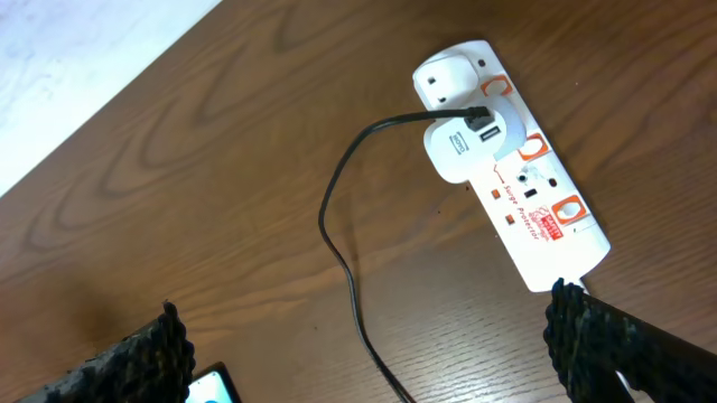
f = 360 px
**Question:** from the fingertips, is the white adapter at [465, 141] under 50 cm away
**Answer:** Yep.

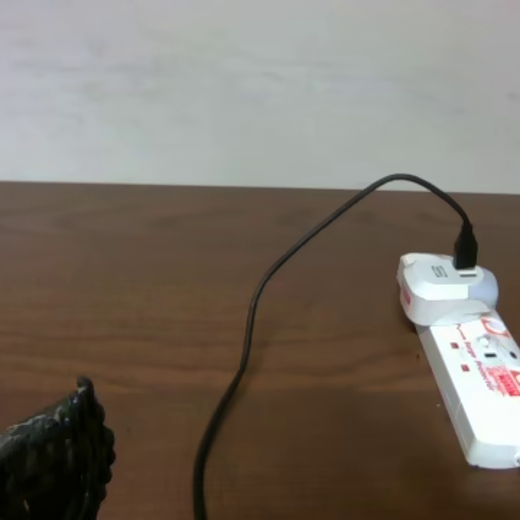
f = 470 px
**Question:** from the fingertips, is the socket under 20 cm away
**Answer:** Nope.

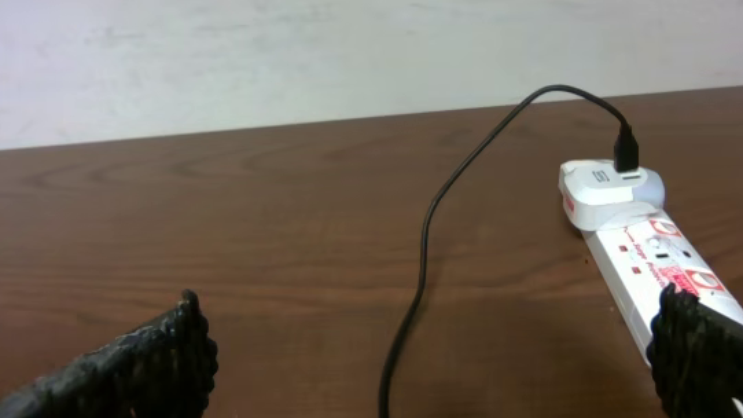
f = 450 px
**Question:** from the fingertips, is the white adapter at [613, 190] under 60 cm away
**Answer:** Yep.

